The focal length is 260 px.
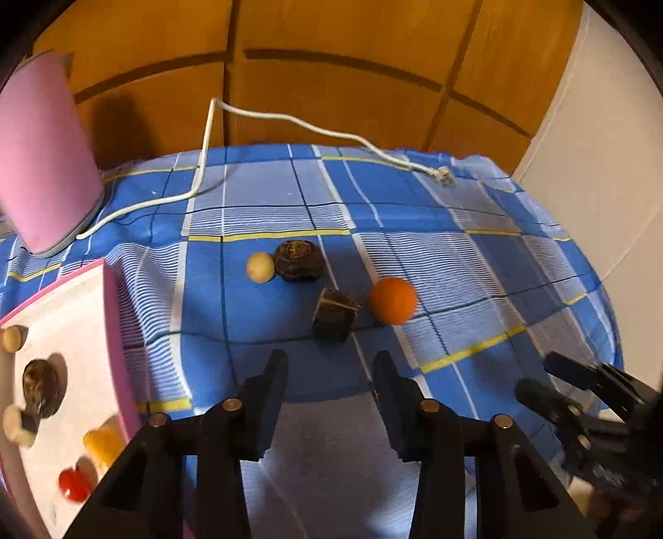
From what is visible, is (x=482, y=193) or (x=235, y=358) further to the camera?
(x=482, y=193)

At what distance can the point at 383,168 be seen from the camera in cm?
36.9

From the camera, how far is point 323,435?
0.143 meters

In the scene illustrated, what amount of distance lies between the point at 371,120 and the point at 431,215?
224 millimetres

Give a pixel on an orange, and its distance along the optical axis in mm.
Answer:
[393,300], 191 mm

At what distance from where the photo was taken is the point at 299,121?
30.6 centimetres

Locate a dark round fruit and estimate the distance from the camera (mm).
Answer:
(299, 261), 204 mm

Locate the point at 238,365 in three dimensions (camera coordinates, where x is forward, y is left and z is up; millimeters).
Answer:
(158, 61, -51)

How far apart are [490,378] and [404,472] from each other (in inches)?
4.81

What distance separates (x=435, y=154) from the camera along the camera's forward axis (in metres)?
0.471

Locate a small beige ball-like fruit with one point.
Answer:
(260, 267)

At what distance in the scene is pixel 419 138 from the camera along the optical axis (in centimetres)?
43.6

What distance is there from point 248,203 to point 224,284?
0.113 metres

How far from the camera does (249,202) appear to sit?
26.4cm

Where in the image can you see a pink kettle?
[45, 157]

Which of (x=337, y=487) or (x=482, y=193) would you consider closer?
(x=337, y=487)

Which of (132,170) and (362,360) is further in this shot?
(132,170)

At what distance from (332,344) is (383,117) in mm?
417

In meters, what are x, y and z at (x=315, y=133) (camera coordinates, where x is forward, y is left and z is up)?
(0.376, 0.023, 0.265)

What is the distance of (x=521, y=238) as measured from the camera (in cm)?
36.5

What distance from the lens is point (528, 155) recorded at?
0.511m
